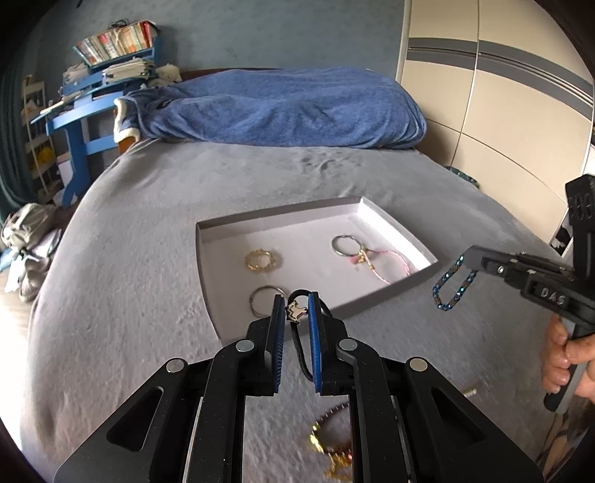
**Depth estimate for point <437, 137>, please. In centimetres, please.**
134.1 cm

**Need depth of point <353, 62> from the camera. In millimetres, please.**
1363 mm

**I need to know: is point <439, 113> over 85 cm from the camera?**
yes

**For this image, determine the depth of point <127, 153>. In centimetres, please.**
53.8 cm

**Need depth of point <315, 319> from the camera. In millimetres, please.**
95 mm

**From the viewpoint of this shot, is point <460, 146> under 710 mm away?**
no

